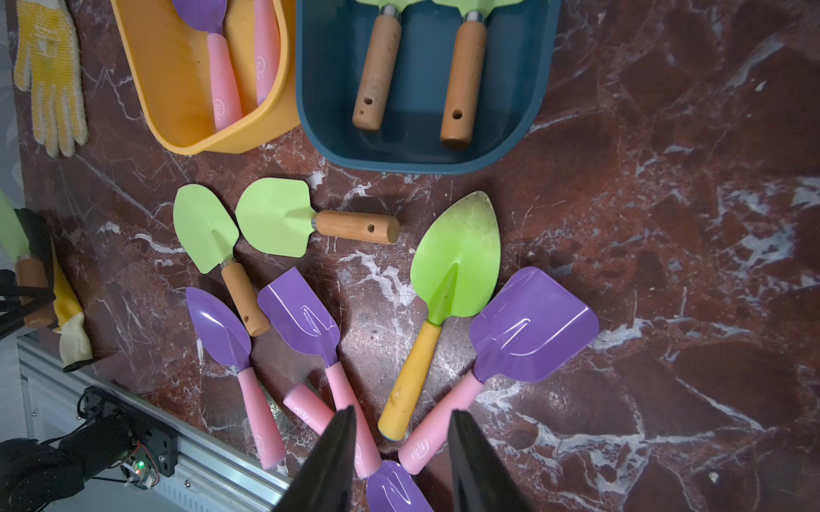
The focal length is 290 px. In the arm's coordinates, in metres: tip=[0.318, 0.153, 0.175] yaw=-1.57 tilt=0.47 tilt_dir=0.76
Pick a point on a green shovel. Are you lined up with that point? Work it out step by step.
Green shovel: pixel (457, 260)
Where the gripper would land: (466, 296)
Error right in the image: about -0.009 m
Error up in the image: about 0.028 m
Image right, in the arm's axes = (cos(yaw), sin(yaw)) = (cos(-1.57), sin(-1.57)) = (0.001, -1.000)
Image up, in the arm's axes = (-sin(yaw), cos(yaw)) = (1.000, 0.001)
Move = error right * image right + error up * image up = -0.009 * (0.001, -1.000) + 0.028 * (1.000, 0.001) = (0.028, 0.009) m
New position = tip + move = (0.318, 0.153) + (0.028, 0.009) = (0.346, 0.162) m
Length of the move = sqrt(0.028^2 + 0.009^2) = 0.029 m
Lined up (within 0.02 m)? 0.029 >= 0.02, so no
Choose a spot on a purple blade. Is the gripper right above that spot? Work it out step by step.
Purple blade: pixel (297, 313)
Where the gripper would land: (466, 296)
Error right in the image: about -0.171 m
Error up in the image: about -0.031 m
Image right, in the arm's axes = (cos(yaw), sin(yaw)) = (cos(-1.57), sin(-1.57)) = (0.001, -1.000)
Image up, in the arm's axes = (-sin(yaw), cos(yaw)) = (1.000, 0.001)
Move = error right * image right + error up * image up = -0.171 * (0.001, -1.000) + (-0.031) * (1.000, 0.001) = (-0.031, 0.171) m
New position = tip + move = (0.318, 0.153) + (-0.031, 0.171) = (0.287, 0.324) m
Length of the move = sqrt((-0.031)^2 + 0.171^2) = 0.174 m
Lined up (within 0.02 m)? 0.174 >= 0.02, so no
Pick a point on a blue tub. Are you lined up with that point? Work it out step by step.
Blue tub: pixel (334, 24)
Where the gripper would land: (466, 296)
Error right in the image: about -0.108 m
Error up in the image: about 0.206 m
Image right, in the arm's axes = (cos(yaw), sin(yaw)) = (cos(-1.57), sin(-1.57)) = (0.001, -1.000)
Image up, in the arm's axes = (-sin(yaw), cos(yaw)) = (1.000, 0.001)
Move = error right * image right + error up * image up = -0.108 * (0.001, -1.000) + 0.206 * (1.000, 0.001) = (0.206, 0.108) m
New position = tip + move = (0.318, 0.153) + (0.206, 0.108) = (0.524, 0.261) m
Length of the move = sqrt(0.206^2 + 0.108^2) = 0.233 m
Lined up (within 0.02 m)? 0.233 >= 0.02, so no
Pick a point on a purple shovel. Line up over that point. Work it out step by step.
Purple shovel: pixel (220, 329)
Where the gripper would land: (466, 296)
Error right in the image: about -0.288 m
Error up in the image: about -0.063 m
Image right, in the arm's axes = (cos(yaw), sin(yaw)) = (cos(-1.57), sin(-1.57)) = (0.001, -1.000)
Image up, in the arm's axes = (-sin(yaw), cos(yaw)) = (1.000, 0.001)
Move = error right * image right + error up * image up = -0.288 * (0.001, -1.000) + (-0.063) * (1.000, 0.001) = (-0.063, 0.288) m
New position = tip + move = (0.318, 0.153) + (-0.063, 0.288) = (0.255, 0.441) m
Length of the move = sqrt((-0.063)^2 + 0.288^2) = 0.295 m
Lined up already (within 0.02 m)? 0.295 >= 0.02, so no
